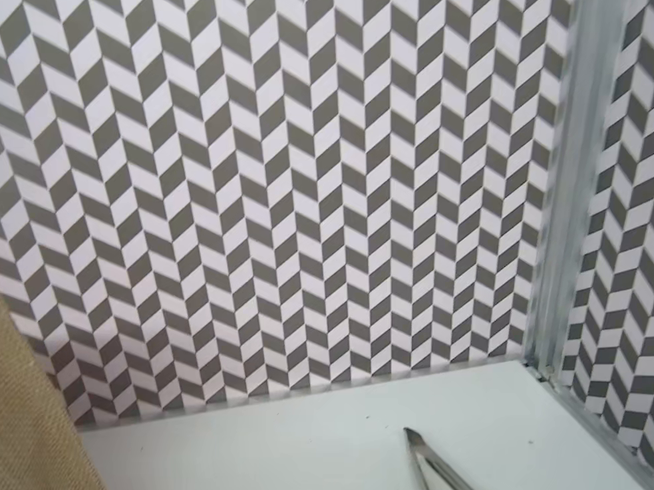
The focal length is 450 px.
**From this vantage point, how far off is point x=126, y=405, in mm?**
around 492 mm

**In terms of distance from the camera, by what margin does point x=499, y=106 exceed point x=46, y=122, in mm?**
around 88 mm

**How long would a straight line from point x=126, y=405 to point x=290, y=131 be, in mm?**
around 347 mm

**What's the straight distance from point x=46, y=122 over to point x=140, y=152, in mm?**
around 81 mm

